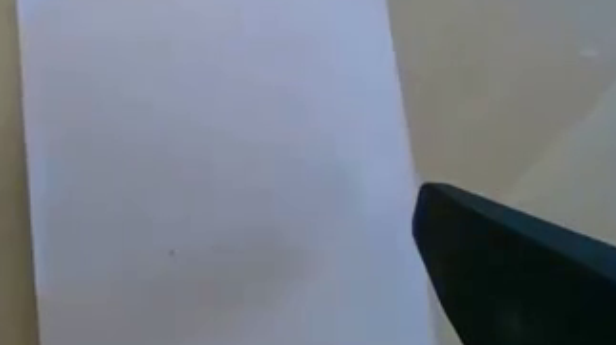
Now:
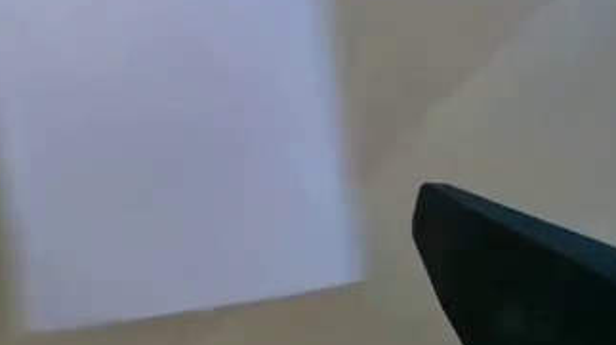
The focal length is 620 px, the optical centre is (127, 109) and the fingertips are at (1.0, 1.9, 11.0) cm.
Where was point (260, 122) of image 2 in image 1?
[326, 161]
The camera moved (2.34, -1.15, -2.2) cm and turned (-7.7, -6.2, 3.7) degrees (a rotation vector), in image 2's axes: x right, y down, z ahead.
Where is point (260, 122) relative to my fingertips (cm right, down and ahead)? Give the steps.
Same point in image 1: (326, 161)
Lens distortion: small
Corrected for the turn = (326, 161) rotated by (7.7, 6.2, -3.7) degrees = (403, 62)
Disparity in x = 403 - 260 = 143 px
Pixels from centre = 403 - 127 = 276 px
Depth = (focal length × move right - pixels from centre × move ahead) / disparity = (620 × 2.34 - 276 × (-2.2)) / 143 = (1450.8 - (-607.2)) / 143 = 2058 / 143 = 14.4 cm
Right of the camera = (x - centre x) × depth / focal length = (260 - 127) × 14.4 / 620 = 3.1 cm
Down from the camera = (y - centre y) × depth / focal length = (122 - 109) × 14.4 / 620 = 0.3 cm
Offset = (right, down, depth) - fingertips = (3.1, 0.3, 14.4) - (1.0, 1.9, 11.0) = (2.1, -1.6, 3.4) cm
Between the fingers? no
